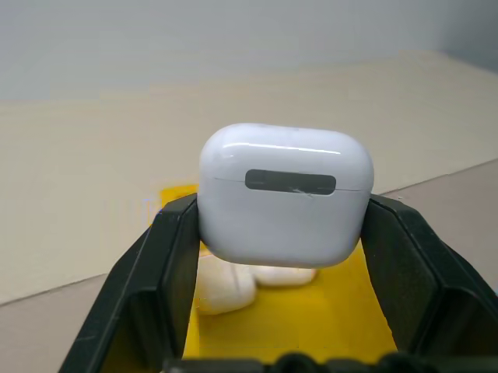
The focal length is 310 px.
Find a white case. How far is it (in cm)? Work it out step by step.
Position in the image: (270, 211)
Endpoints: (198, 189), (367, 202)
Span in the image = √((367 - 198)² + (202 - 189)²) = 169 px
Actual span ≈ 4.8 cm
Depth = focal length · actual span / span in the image = 310 · 4.8 / 169 = 8.8 cm
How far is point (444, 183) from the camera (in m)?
0.37
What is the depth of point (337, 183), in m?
0.08
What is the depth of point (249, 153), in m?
0.08
